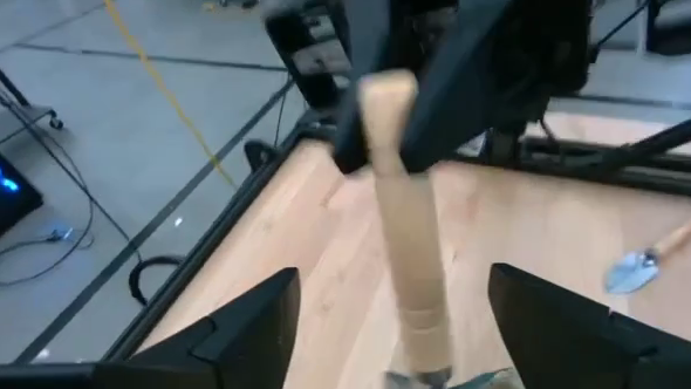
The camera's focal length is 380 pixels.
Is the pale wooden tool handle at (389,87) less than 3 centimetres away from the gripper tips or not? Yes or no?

No

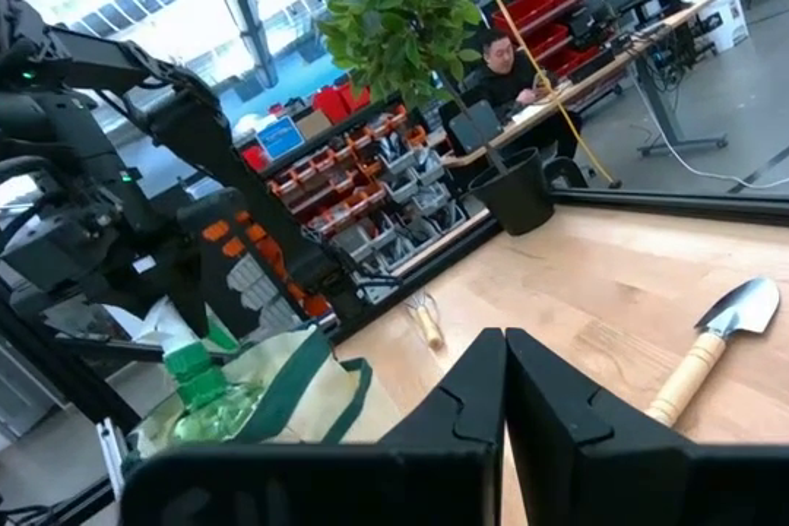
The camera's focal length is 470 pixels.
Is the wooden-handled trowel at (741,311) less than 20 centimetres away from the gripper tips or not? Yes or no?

No

